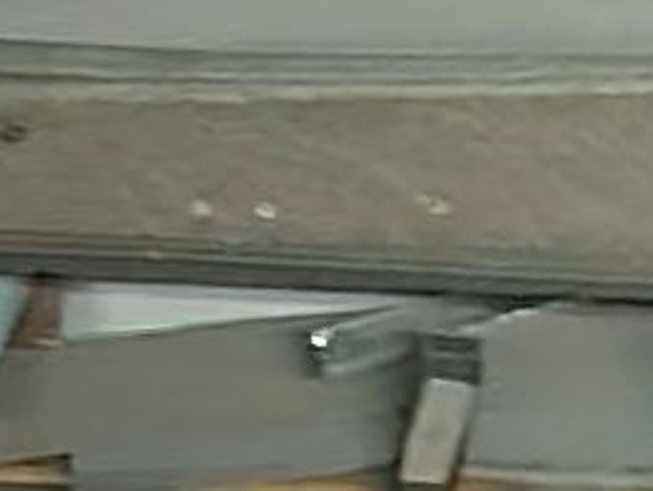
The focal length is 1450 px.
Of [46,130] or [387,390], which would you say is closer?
[46,130]

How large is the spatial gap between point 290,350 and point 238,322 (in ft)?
0.09

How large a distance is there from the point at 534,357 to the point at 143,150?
234mm

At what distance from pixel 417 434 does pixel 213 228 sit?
194 mm

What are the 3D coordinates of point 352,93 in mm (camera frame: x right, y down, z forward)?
(11, -63, 599)

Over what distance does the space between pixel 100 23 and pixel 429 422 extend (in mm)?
241

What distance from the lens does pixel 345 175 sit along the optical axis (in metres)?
0.57

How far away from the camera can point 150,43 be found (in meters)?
0.60

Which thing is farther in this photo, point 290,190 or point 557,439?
point 557,439

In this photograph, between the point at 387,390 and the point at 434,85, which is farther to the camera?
the point at 387,390

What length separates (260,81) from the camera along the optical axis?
0.60m

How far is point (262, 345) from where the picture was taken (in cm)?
69.7

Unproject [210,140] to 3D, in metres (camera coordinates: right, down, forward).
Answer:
(-0.046, -0.042, 0.578)

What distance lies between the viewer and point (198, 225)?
546 millimetres

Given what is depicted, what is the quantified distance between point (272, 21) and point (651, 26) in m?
0.16

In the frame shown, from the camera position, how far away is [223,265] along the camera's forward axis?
0.54 metres

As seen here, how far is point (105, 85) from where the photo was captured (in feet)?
1.95

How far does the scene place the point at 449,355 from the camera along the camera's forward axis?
2.122 ft

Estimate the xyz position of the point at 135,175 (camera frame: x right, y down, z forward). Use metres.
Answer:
(-0.075, -0.027, 0.564)

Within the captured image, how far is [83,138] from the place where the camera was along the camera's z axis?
1.892 feet

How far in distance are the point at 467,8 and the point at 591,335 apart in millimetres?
180
